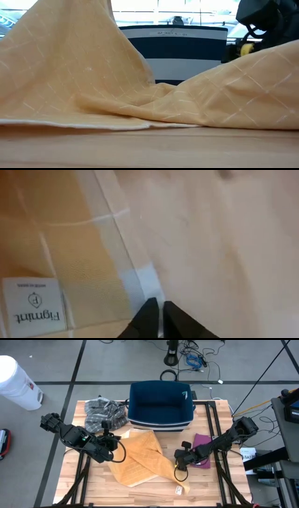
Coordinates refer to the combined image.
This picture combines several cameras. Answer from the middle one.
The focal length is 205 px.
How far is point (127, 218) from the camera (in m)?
0.114
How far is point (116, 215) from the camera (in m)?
0.113
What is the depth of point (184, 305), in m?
0.111
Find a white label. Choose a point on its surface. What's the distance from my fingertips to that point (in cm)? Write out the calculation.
Where the fingertips would meet: pixel (160, 306), depth: about 10.9 cm
White label: pixel (36, 310), depth: about 10.2 cm
Ahead = object depth - fingertip depth = 10.2 - 10.9 = -0.7 cm
Right of the fingertips: about -6.3 cm
Down from the fingertips: about 0.0 cm
Total distance = sqrt(ahead^2 + right^2 + down^2) = sqrt((-0.7)^2 + (-6.3)^2 + 0.0^2) = 6.3 cm
